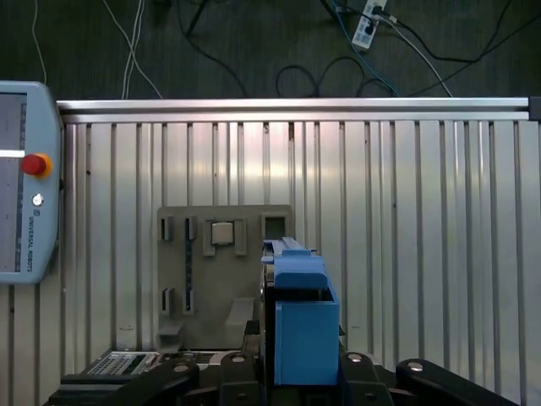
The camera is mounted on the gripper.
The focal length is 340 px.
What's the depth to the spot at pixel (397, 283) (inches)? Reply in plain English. The spot at pixel (397, 283) sits 20.6 in from the camera.
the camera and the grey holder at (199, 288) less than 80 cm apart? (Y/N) Y
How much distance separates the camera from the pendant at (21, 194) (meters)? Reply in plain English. From the viewpoint of this photo, the pendant at (21, 194) is 0.487 m away.
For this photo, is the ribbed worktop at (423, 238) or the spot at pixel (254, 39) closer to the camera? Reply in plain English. The ribbed worktop at (423, 238) and the spot at pixel (254, 39) differ in depth, and the closer of them is the ribbed worktop at (423, 238).
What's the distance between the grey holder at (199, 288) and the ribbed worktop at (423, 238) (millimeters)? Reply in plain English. The 3D distance between the grey holder at (199, 288) and the ribbed worktop at (423, 238) comes to 358 mm.
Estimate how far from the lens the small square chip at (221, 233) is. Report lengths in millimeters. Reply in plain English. The small square chip at (221, 233) is at a depth of 505 mm.
